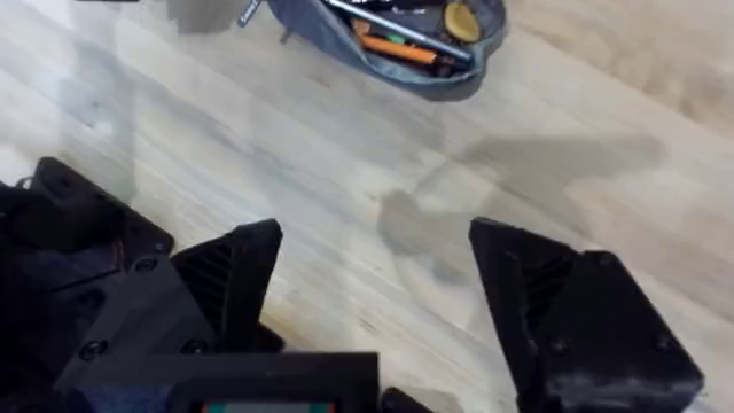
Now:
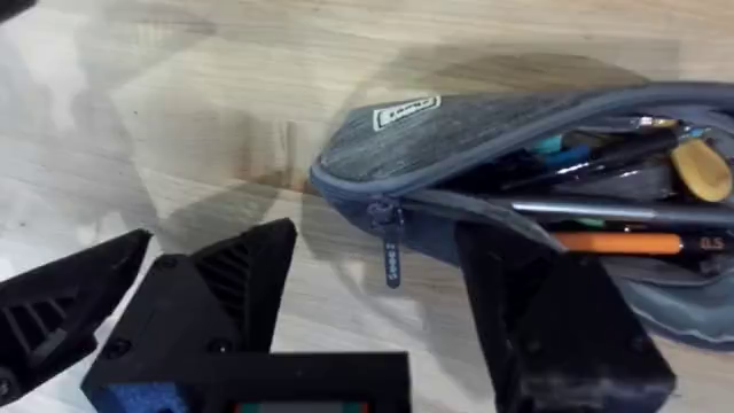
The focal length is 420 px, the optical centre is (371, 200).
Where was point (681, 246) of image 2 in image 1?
[433, 58]
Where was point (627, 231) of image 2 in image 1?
[412, 46]
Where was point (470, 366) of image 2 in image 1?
[315, 136]
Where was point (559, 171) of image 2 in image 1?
[385, 0]
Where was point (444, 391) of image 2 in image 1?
[295, 150]
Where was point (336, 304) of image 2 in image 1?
[247, 73]
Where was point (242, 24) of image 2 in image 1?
out of view
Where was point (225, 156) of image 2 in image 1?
out of view
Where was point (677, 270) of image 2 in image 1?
[428, 73]
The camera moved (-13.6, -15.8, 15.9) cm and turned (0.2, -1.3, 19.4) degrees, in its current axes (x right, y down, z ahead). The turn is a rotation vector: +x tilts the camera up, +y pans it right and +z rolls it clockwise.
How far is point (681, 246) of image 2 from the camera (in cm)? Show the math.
Same point in image 1: (433, 58)
Lens distortion: small
Corrected for the turn = (433, 58) rotated by (-0.2, 1.3, -19.4) degrees = (392, 45)
Disparity in x = 392 − 681 = -289 px
Pixels from centre = 392 − 371 = 21 px
Depth = (focal length × move right − pixels from centre × move ahead) / disparity = (420 × (-13.6) − 21 × 15.9) / (-289) = (-5712 − 333.9) / (-289) = -6045.9 / (-289) = 20.9 cm
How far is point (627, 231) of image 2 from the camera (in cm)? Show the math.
Same point in image 1: (412, 46)
Lens distortion: small
Corrected for the turn = (412, 46) rotated by (-0.2, 1.3, -19.4) degrees = (368, 41)
Disparity in x = 368 − 627 = -259 px
Pixels from centre = 368 − 371 = -3 px
Depth = (focal length × move right − pixels from centre × move ahead) / disparity = (420 × (-13.6) − (-3) × 15.9) / (-259) = (-5712 − (-47.7)) / (-259) = -5664.3 / (-259) = 21.9 cm
